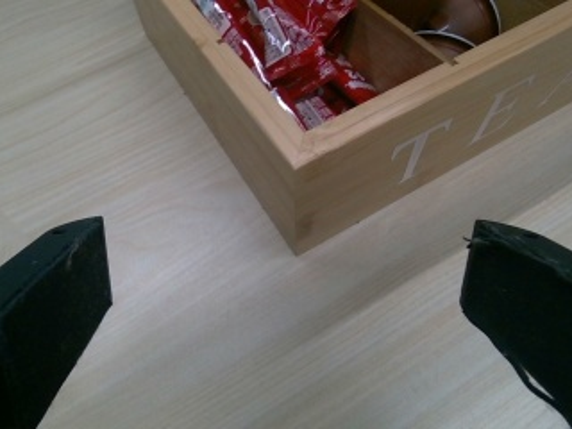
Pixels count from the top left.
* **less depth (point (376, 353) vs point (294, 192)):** Point (294, 192).
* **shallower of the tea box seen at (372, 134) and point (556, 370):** Point (556, 370).
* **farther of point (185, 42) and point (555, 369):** Point (185, 42).
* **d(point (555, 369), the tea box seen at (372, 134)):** 3.8 inches.
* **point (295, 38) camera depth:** 6.7 inches.
